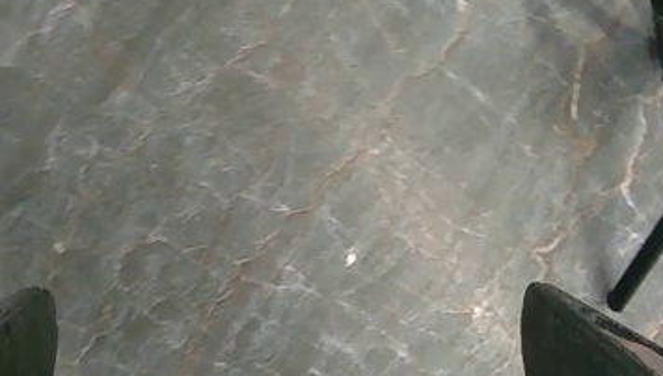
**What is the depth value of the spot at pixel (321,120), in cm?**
30.0 centimetres

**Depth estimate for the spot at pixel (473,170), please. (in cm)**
32.0 centimetres

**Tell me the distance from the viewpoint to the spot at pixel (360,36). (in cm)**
30.3 centimetres

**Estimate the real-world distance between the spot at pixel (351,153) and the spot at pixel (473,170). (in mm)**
51 millimetres

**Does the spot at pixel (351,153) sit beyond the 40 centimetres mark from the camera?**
no

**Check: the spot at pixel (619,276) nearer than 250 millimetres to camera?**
no

